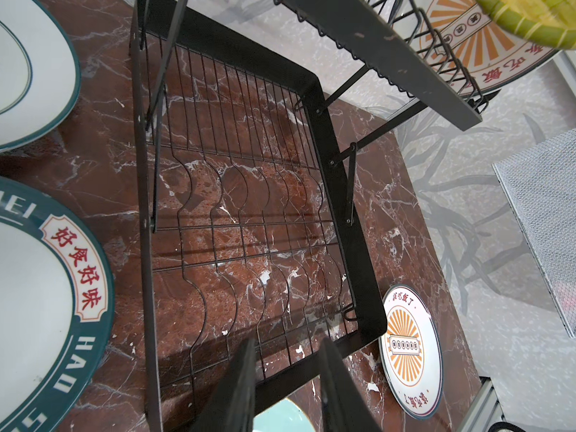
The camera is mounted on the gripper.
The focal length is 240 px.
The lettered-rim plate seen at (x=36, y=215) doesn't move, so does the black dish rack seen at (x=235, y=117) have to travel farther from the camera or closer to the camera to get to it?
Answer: closer
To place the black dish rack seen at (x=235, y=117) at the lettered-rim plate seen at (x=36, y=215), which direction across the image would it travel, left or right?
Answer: left
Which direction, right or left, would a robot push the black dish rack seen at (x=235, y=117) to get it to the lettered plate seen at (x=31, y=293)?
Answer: left
